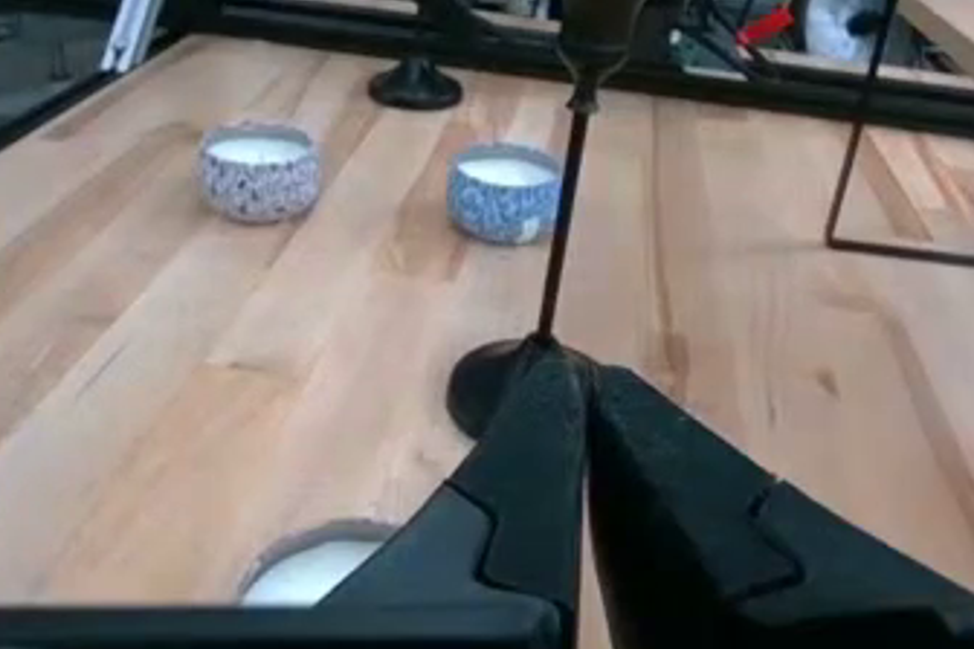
(1) What about the small patterned candle cup at (505, 175), within 30cm of the jaw tips?
Solution: No
